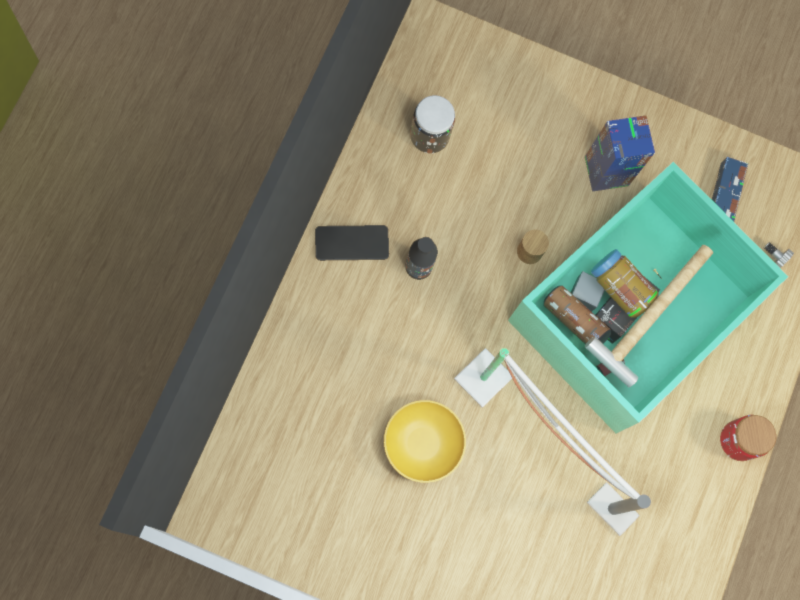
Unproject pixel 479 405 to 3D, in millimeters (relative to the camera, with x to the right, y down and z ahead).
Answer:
(152, 202, 2276)

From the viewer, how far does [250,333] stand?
7.174 feet

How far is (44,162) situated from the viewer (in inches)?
118.94

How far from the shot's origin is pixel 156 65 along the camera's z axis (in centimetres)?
310.1

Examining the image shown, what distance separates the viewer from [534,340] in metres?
2.27

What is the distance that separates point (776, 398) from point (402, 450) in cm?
73.9

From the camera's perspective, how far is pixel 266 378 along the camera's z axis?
226.2 centimetres

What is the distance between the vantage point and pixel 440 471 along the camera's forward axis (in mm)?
2225

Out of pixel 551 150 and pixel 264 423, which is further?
pixel 551 150

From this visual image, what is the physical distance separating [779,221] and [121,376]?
61.85 inches

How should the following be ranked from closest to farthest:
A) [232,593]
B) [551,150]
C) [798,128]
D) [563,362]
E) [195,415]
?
[195,415]
[563,362]
[551,150]
[232,593]
[798,128]

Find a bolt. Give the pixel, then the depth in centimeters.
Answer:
[778, 254], 235.4 centimeters

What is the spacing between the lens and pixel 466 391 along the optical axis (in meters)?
2.27

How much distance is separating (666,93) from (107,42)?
1.48 m

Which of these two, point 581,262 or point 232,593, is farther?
point 232,593

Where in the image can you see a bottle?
(421,258)

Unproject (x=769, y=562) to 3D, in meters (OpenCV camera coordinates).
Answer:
(0.904, 0.642, 2.914)

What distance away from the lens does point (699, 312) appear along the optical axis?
7.700 ft

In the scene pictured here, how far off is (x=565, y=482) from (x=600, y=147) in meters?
0.64
